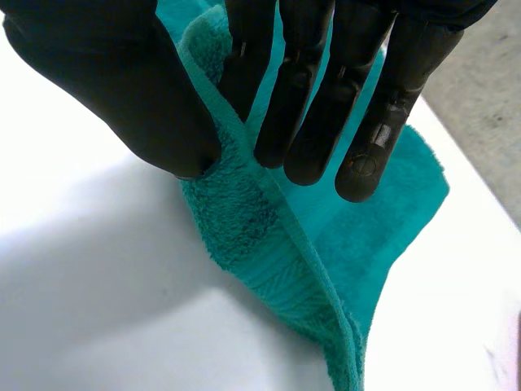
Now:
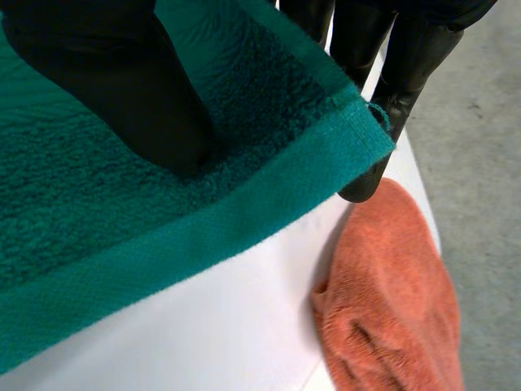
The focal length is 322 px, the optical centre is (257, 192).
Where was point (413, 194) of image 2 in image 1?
out of view
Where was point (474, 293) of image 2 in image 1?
out of view
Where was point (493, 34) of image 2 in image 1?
out of view
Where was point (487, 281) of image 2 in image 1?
out of view
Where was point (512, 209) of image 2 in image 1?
out of view
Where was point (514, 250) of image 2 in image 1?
out of view
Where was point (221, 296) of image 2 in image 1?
out of view
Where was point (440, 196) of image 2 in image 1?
out of view
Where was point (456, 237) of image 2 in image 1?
out of view
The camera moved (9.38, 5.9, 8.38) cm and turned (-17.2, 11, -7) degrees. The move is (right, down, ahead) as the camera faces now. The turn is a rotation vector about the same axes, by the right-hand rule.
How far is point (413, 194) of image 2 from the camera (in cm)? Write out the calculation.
Match in image 1: out of view, so can't triangulate
Depth ≈ 52.6 cm
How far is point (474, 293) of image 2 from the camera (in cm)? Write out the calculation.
Match in image 1: out of view, so can't triangulate
Depth ≈ 59.5 cm
